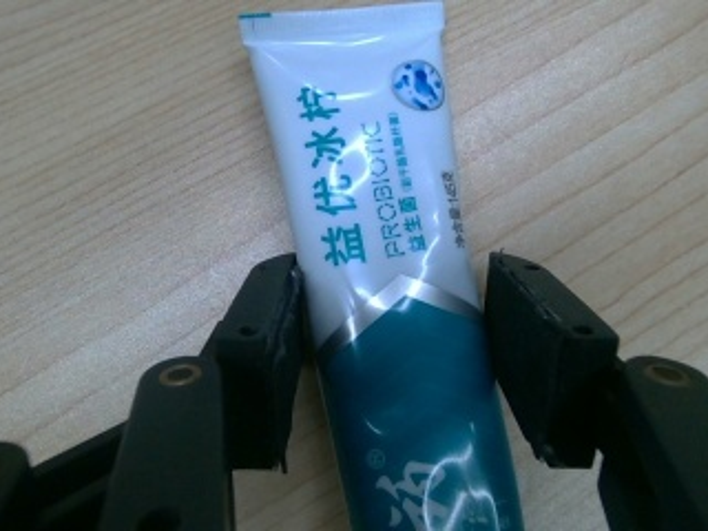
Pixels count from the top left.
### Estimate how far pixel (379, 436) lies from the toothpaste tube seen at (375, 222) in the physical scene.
I'd say 0.040 m.

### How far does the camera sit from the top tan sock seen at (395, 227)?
No top tan sock in view, so I can't say.

